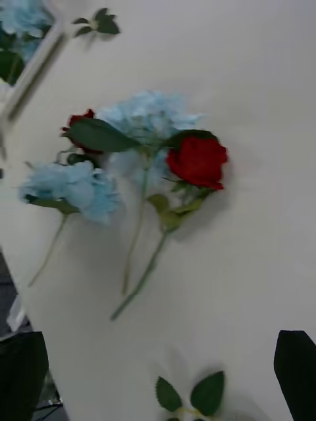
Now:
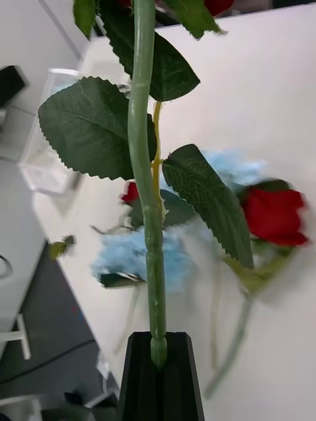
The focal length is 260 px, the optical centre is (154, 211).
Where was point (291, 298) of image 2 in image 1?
[200, 236]
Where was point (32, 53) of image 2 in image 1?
out of view
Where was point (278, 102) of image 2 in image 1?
[226, 69]
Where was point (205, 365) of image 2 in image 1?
[115, 292]
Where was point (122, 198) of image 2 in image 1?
[64, 129]
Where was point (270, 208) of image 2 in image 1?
[197, 153]
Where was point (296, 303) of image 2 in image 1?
[202, 240]
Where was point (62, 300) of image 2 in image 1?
out of view
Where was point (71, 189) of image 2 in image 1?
[7, 120]
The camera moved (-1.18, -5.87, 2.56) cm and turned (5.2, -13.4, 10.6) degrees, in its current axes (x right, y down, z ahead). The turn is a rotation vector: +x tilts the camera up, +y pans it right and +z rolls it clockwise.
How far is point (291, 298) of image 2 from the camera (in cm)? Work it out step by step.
Same point in image 1: (200, 236)
Lens distortion: small
Corrected for the turn = (200, 236) rotated by (-5.2, 13.4, -10.6) degrees = (274, 247)
Parallax in y = 247 − 298 = -51 px
Pixels from centre = 247 − 211 = 36 px
Depth = (focal length × move down − pixels from centre × move ahead) ÷ parallax = (260 × (-5.87) − 36 × 2.56) ÷ (-51) = (-1526.2 − 92.16) ÷ (-51) = -1618.36 ÷ (-51) = 31.7 cm
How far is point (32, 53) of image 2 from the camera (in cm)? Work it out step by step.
Same point in image 1: out of view, so can't triangulate
Estimated depth ≈ 206.6 cm
